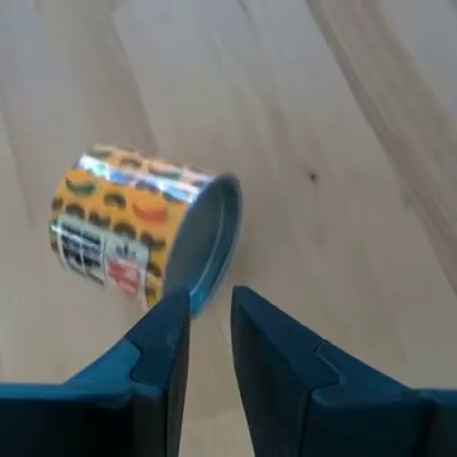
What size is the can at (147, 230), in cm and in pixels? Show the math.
Real size ≈ 8.0 cm
Edges: (52, 206), (232, 252)
Apparent size = √((232 − 52)² + (252 − 206)²) = 186 px
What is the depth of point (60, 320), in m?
0.23
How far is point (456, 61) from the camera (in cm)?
16.3
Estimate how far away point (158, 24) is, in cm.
22.6
